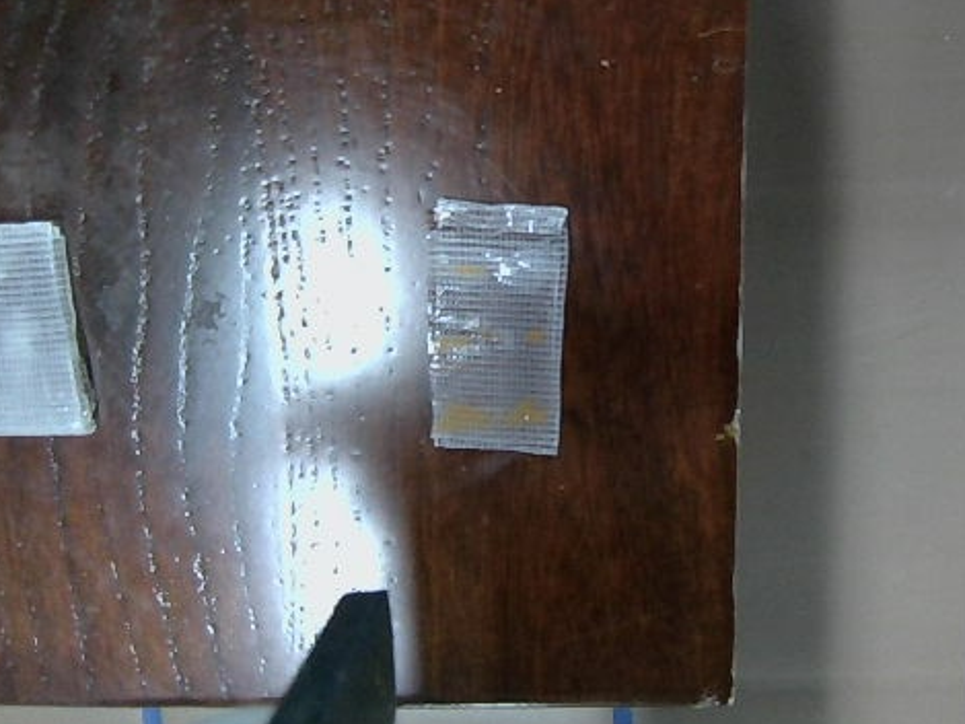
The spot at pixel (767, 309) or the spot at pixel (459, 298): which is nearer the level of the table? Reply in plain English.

The one that's lower is the spot at pixel (767, 309).

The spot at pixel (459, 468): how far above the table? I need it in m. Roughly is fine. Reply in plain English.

The spot at pixel (459, 468) is 0.20 metres above the table.

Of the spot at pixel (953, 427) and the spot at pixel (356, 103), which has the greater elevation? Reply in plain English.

Of the spot at pixel (953, 427) and the spot at pixel (356, 103), the spot at pixel (356, 103) is higher.

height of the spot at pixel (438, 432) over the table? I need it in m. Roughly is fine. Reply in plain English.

Measured up from the table, the spot at pixel (438, 432) is at 0.20 metres.

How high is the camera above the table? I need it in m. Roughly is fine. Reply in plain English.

The lens's height over the table is 0.42 metres.

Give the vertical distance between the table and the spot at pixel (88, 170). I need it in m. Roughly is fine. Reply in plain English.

Measured up from the table, the spot at pixel (88, 170) is at 0.20 metres.

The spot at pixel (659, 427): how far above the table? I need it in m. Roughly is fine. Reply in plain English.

Relative to the table, the height of the spot at pixel (659, 427) is 0.20 metres.

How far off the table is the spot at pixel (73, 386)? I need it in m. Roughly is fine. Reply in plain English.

Relative to the table, the height of the spot at pixel (73, 386) is 0.20 metres.

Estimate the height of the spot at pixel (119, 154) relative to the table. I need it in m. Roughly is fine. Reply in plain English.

The spot at pixel (119, 154) is 0.20 metres above the table.

